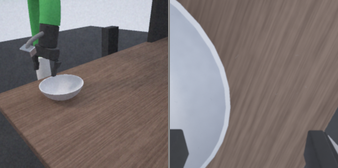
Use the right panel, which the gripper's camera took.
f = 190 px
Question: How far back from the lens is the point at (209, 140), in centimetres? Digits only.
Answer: 14.4

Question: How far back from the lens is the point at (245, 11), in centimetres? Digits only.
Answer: 15.6

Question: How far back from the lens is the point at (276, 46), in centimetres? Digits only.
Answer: 16.9

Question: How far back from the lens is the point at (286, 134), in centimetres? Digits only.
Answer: 19.9

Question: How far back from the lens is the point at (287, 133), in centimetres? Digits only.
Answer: 19.8

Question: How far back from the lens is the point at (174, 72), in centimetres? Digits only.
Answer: 15.8

